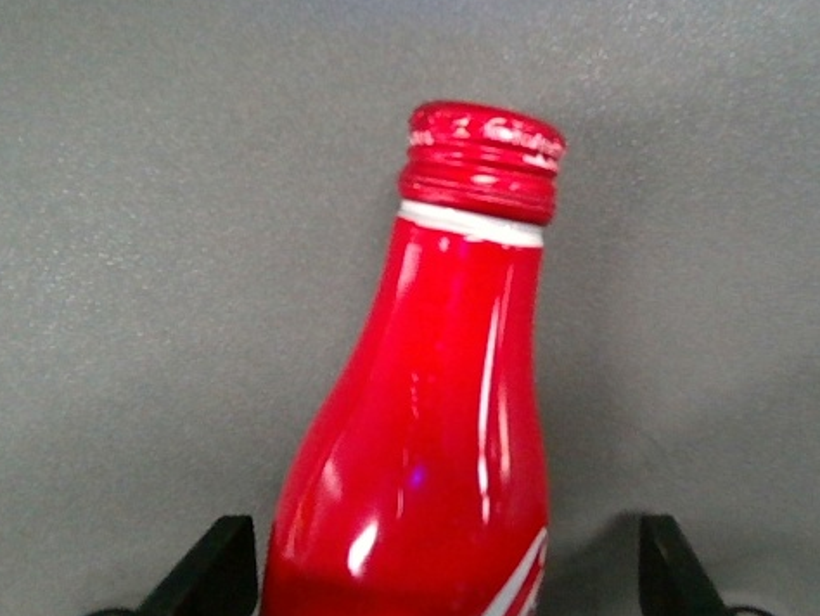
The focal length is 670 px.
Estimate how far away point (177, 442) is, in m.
0.15
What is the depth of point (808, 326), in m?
0.15
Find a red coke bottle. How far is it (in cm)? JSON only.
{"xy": [412, 492], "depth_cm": 11.2}
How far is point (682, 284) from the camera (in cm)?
14.8
